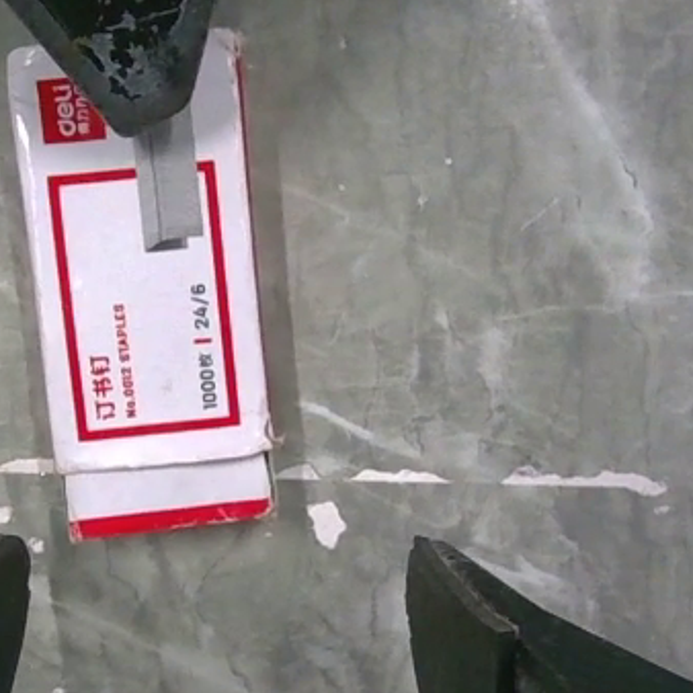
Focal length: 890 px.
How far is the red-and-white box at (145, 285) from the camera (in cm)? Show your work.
True span ~ 3.7 cm
Endpoints: (35, 295), (255, 276)
Apparent span = sqrt((255 - 35)**2 + (295 - 276)**2) = 221 px
Depth = focal length * true span / apparent span = 890 * 3.7 / 221 = 14.9 cm
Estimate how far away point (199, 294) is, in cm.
15.0
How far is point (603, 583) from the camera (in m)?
0.168
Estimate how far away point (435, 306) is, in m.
0.162
